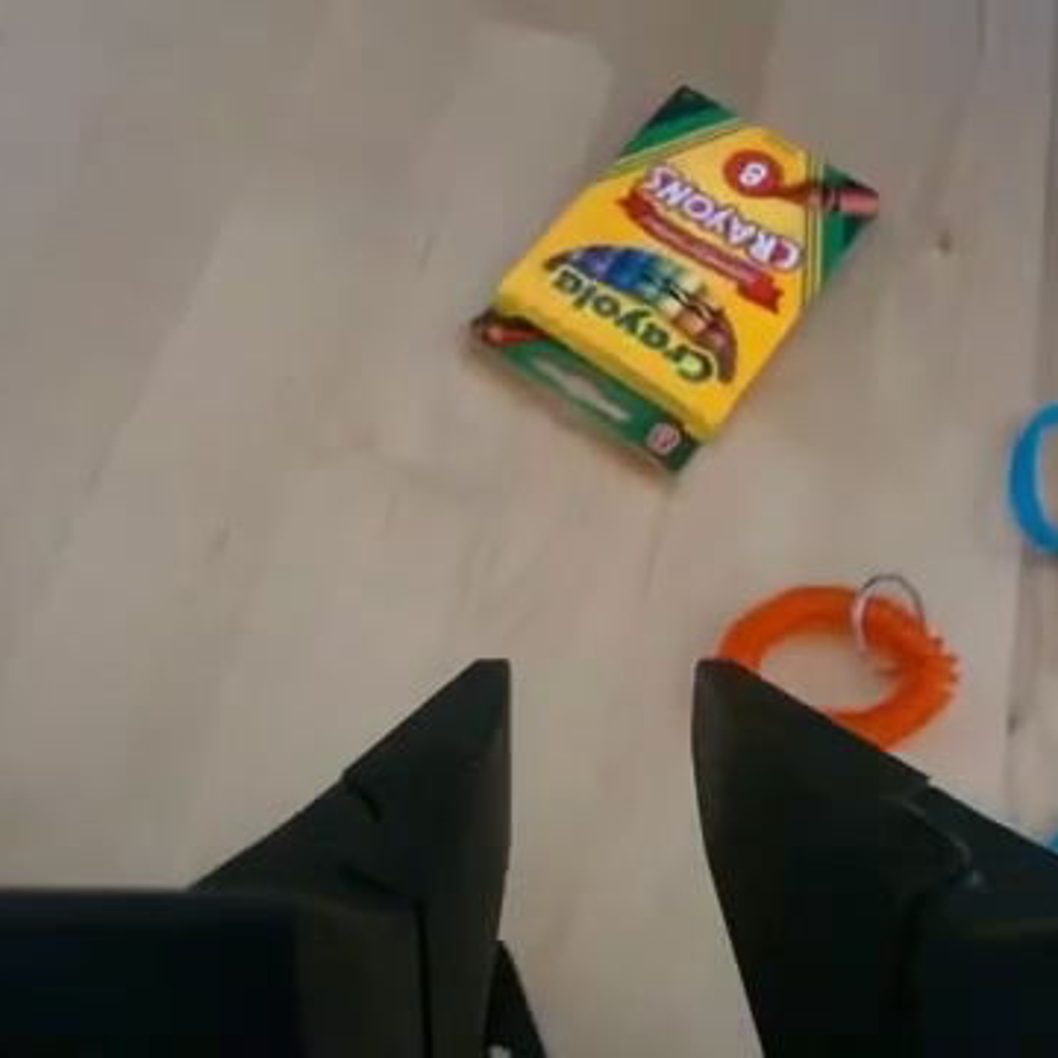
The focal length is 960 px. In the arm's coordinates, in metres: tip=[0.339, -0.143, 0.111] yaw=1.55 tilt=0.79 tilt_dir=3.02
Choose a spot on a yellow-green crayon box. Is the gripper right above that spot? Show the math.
Yellow-green crayon box: at (674, 271)
Where the gripper would land: (506, 839)
Offset right in the picture ≈ 0.045 m
Offset up in the picture ≈ 0.150 m
Picture right, in the arm's axes = (cos(yaw), sin(yaw)) = (cos(1.55), sin(1.55)) = (0.021, 1.000)
Picture up, in the arm's axes = (-sin(yaw), cos(yaw)) = (-1.000, 0.021)
Move = offset right × picture right + offset up × picture up = 0.045 × (0.021, 1.000) + 0.150 × (-1.000, 0.021) = (-0.149, 0.048) m
New position = tip + move = (0.339, -0.143) + (-0.149, 0.048) = (0.190, -0.095) m
Length of the move = √((-0.149)² + 0.048²) = 0.157 m
Lined up (within 0.02 m)? 0.157 ≥ 0.02, so no
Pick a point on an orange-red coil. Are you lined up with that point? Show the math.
Orange-red coil: at (839, 653)
Where the gripper would land: (506, 839)
Offset right in the picture ≈ 0.082 m
Offset up in the picture ≈ 0.045 m
Picture right, in the arm's axes = (cos(yaw), sin(yaw)) = (cos(1.55), sin(1.55)) = (0.021, 1.000)
Picture up, in the arm's axes = (-sin(yaw), cos(yaw)) = (-1.000, 0.021)
Move = offset right × picture right + offset up × picture up = 0.082 × (0.021, 1.000) + 0.045 × (-1.000, 0.021) = (-0.043, 0.083) m
New position = tip + move = (0.339, -0.143) + (-0.043, 0.083) = (0.296, -0.060) m
Length of the move = √((-0.043)² + 0.083²) = 0.093 m
Lined up (within 0.02 m)? 0.093 ≥ 0.02, so no
